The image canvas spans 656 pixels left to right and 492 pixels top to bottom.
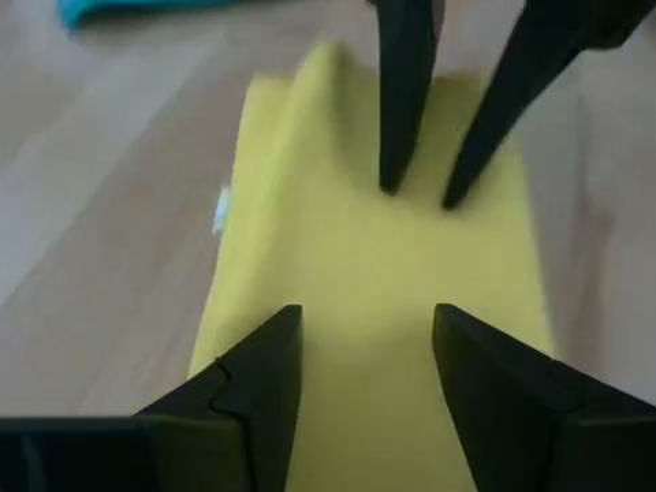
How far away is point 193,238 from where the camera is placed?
0.555ft

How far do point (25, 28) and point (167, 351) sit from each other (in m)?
0.231

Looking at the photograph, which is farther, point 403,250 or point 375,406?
point 403,250

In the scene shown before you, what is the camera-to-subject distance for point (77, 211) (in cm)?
17.7

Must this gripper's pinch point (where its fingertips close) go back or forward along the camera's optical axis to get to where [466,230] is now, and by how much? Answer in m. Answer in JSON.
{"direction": "forward", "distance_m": 0.034}

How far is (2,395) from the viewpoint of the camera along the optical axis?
0.136 m

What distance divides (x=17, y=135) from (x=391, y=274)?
7.32 inches

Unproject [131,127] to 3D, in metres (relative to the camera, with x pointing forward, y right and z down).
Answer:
(0.205, -0.091, -0.055)

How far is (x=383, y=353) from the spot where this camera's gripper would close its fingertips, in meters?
0.018

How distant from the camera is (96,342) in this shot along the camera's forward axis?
5.73 inches

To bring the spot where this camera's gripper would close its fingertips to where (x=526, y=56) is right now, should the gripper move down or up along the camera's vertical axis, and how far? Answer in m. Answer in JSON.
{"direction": "up", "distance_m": 0.070}

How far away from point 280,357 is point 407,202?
3.33 inches

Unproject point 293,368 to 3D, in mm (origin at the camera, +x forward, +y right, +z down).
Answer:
(88, -7, 24)

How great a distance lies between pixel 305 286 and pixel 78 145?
138 mm

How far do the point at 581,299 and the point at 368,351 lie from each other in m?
0.083

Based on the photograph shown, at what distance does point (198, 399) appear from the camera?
6.1 centimetres

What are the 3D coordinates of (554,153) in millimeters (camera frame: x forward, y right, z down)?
(193, 99, -40)

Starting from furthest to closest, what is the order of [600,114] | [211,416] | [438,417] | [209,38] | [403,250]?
1. [209,38]
2. [600,114]
3. [403,250]
4. [438,417]
5. [211,416]

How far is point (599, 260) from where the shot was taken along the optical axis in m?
0.161

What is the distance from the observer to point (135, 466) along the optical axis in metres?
0.036

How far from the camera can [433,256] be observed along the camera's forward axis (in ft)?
0.456

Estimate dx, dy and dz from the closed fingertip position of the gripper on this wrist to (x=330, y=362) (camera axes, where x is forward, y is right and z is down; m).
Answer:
(0.012, -0.010, 0.012)

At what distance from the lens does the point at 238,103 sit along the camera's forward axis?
0.214 metres

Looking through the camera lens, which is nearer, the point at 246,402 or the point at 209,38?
the point at 246,402

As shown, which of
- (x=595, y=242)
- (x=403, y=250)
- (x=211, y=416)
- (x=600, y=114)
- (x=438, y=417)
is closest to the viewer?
(x=211, y=416)

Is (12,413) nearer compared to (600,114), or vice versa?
(12,413)

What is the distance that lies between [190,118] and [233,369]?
0.167 metres
